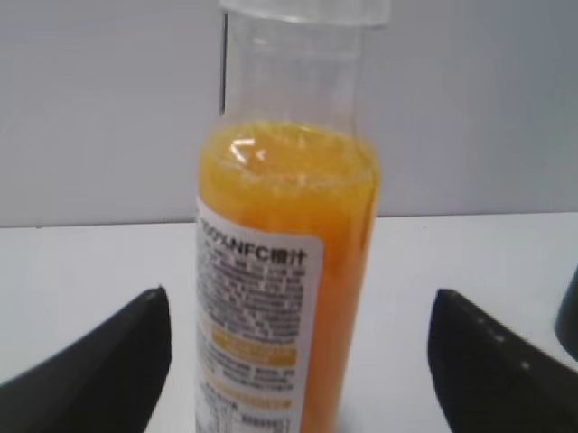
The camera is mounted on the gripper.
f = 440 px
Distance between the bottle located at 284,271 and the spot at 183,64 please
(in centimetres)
The distance is about 21.3 centimetres.
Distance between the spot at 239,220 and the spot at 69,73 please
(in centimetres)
The distance is about 22.0 centimetres.
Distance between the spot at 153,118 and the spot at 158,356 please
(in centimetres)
The distance is about 21.3 centimetres.
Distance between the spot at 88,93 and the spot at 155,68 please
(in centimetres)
The distance is about 4.4 centimetres.
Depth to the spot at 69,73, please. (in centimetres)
Looks like 27.0 centimetres.
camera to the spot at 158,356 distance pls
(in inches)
Looks like 4.3 inches.
